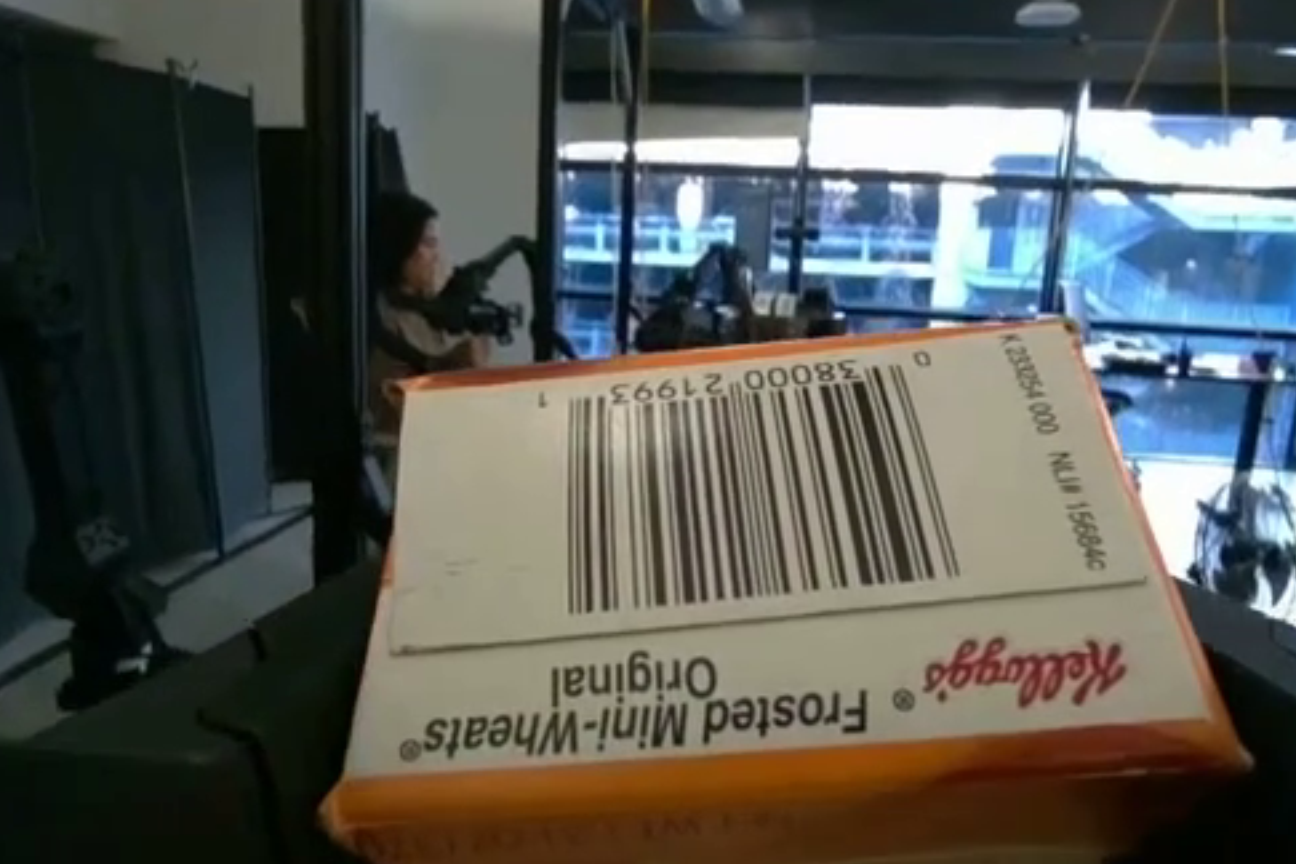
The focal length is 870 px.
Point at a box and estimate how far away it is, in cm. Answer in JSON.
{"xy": [785, 660], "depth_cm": 6.9}
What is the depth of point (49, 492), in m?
0.675
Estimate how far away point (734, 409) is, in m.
0.082
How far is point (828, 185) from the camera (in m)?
3.989
